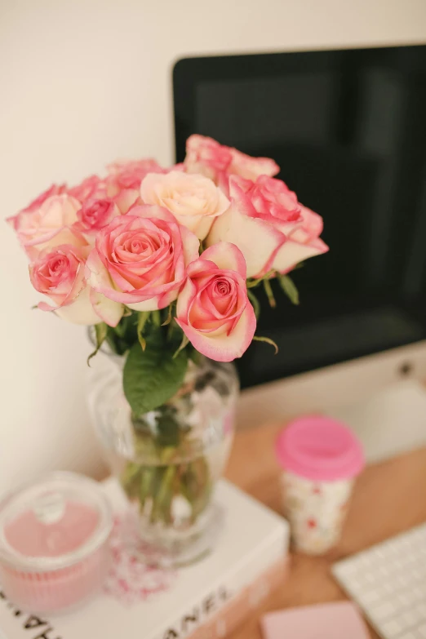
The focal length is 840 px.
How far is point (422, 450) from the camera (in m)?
1.00
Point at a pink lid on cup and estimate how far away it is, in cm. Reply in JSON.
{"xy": [320, 450], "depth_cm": 83.2}
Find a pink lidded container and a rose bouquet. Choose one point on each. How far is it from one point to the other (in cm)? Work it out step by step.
Pink lidded container: pixel (317, 480), depth ≈ 79.6 cm
Rose bouquet: pixel (168, 286), depth ≈ 57.9 cm
Difference across the image ≈ 21.8 cm
Depth difference = 79.6 − 57.9 = 21.7 cm
Straight-line distance = √(difference across the image² + depth difference²) = √(21.8² + 21.7²) = 30.8 cm
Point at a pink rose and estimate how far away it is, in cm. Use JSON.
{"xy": [268, 226], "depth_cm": 61.5}
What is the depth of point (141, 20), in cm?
79.8
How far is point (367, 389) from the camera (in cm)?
109.4
